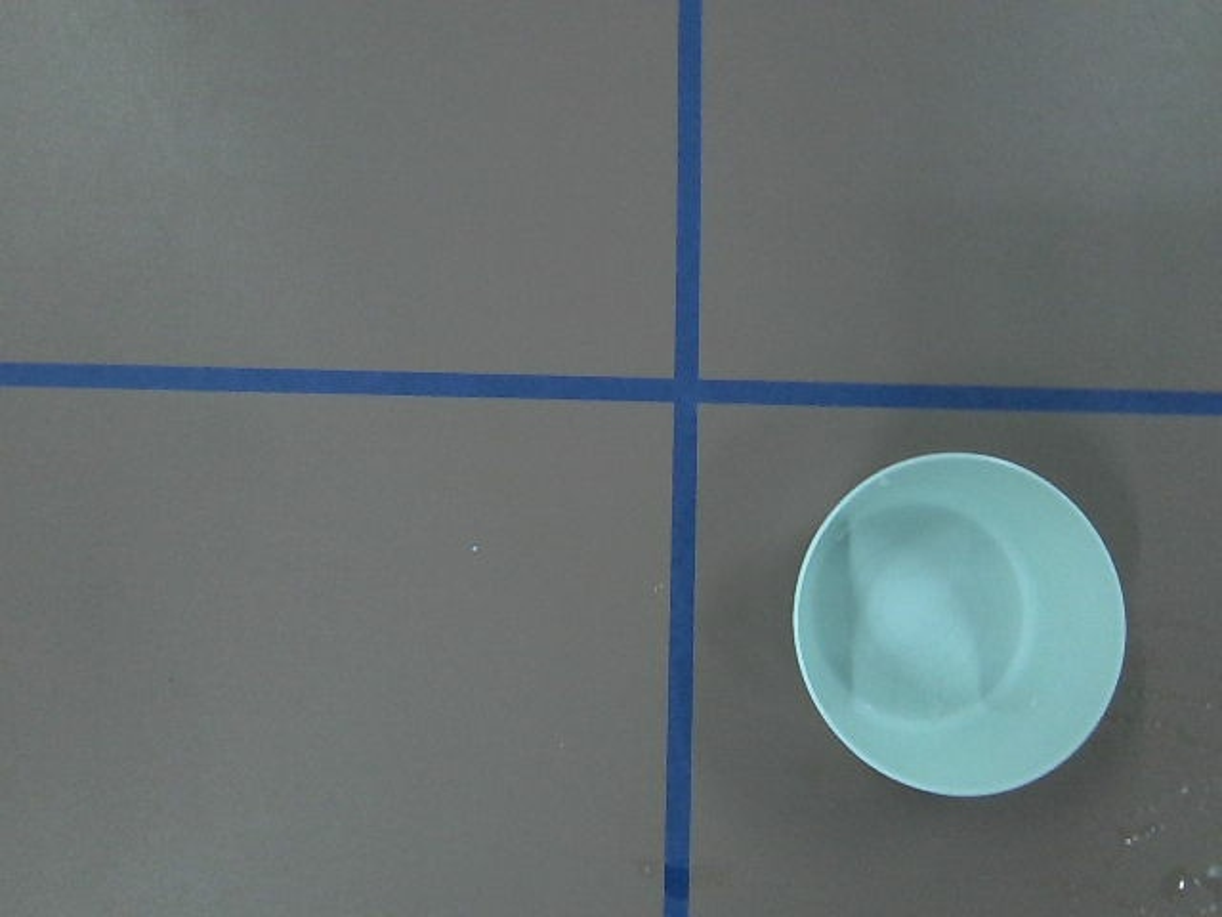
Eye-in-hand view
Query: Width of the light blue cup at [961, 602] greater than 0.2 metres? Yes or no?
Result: no
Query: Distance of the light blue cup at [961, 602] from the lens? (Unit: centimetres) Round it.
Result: 37
